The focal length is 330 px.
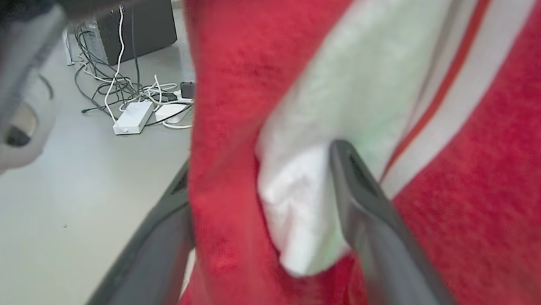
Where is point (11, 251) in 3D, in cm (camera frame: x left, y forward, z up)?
(59.3, 76.3, -22.6)

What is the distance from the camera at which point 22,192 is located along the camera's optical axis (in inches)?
36.98

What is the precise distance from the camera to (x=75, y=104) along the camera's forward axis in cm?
140.0

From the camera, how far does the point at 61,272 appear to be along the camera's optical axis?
70.8cm

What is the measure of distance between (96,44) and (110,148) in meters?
0.882

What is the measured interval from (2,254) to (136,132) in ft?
1.776

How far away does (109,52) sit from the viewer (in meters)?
1.668

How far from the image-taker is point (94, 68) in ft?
5.661

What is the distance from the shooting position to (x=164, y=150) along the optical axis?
1087 mm

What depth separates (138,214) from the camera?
2.782 feet

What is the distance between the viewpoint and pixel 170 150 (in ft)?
3.561

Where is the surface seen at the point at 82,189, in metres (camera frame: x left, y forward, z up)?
(0.524, 0.933, -0.104)

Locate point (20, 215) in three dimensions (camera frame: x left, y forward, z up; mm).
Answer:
(646, 861, -163)

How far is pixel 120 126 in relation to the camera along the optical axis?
1192mm
